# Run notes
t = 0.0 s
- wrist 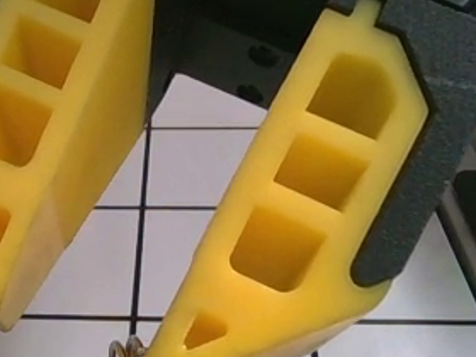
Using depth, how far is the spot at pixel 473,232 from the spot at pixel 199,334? About 0.392 metres.
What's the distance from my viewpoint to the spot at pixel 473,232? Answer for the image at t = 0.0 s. Depth: 0.457 metres.
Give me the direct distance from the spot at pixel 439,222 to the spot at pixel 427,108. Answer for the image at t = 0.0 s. Just about 0.392 metres.
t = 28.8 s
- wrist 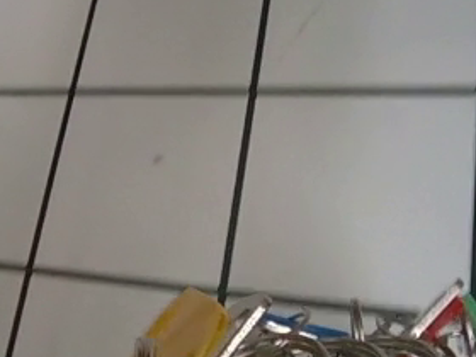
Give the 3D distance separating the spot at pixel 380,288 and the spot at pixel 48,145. approx 0.182 metres
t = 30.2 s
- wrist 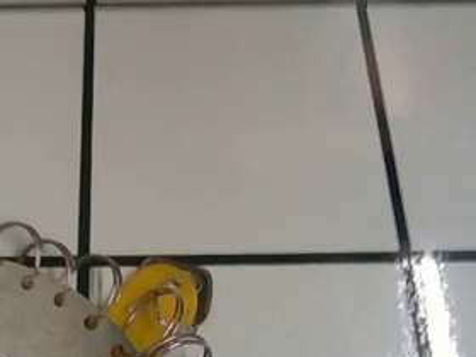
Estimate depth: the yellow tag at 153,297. That's 0.198 metres.
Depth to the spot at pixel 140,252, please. 0.207 metres from the camera.
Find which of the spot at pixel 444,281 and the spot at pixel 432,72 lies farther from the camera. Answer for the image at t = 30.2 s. The spot at pixel 432,72 is the more distant one.
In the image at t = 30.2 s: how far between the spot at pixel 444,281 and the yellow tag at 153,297 0.089 metres
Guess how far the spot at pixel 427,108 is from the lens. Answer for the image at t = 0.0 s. Maybe 0.099 metres.
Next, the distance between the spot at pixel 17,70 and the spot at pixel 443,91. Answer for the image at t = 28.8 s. Just about 0.225 metres.
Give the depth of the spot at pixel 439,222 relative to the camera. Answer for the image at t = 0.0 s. The camera is 0.474 metres from the spot at pixel 439,222.
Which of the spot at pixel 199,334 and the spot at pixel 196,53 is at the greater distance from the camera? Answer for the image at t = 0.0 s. The spot at pixel 196,53, it's more distant.
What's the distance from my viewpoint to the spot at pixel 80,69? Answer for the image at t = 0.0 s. It's roughly 0.097 metres from the lens.
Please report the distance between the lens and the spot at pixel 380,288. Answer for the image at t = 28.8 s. Around 0.286 metres.
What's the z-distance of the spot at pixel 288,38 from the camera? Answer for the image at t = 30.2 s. Somewhere near 0.249 metres.
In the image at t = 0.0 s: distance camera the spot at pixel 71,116 Roughly 0.096 metres.
